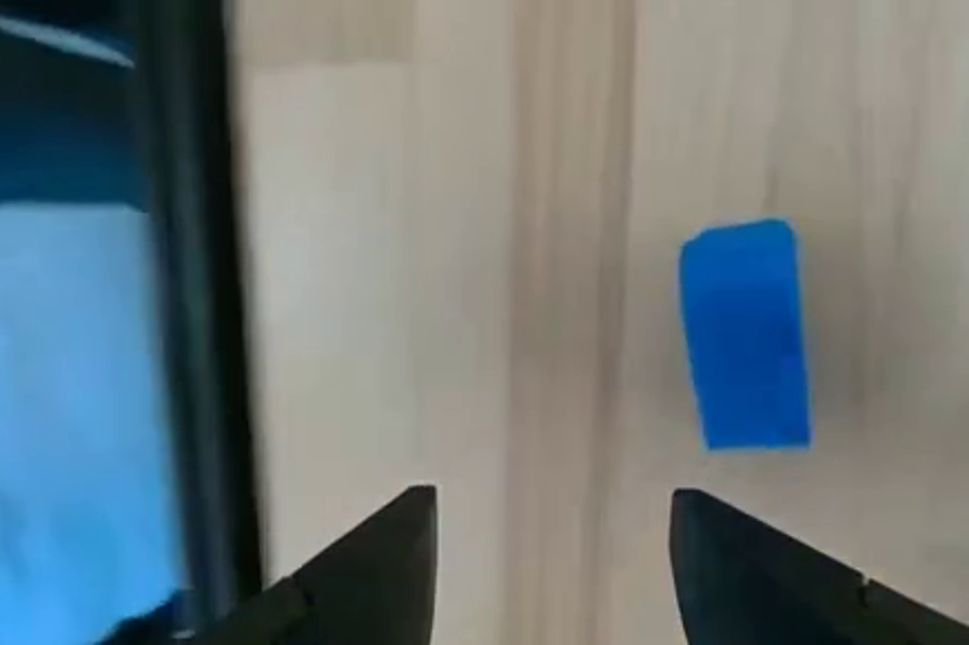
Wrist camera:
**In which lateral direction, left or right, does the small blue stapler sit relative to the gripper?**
Right

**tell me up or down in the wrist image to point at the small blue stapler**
Up

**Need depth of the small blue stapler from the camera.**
12.3 cm

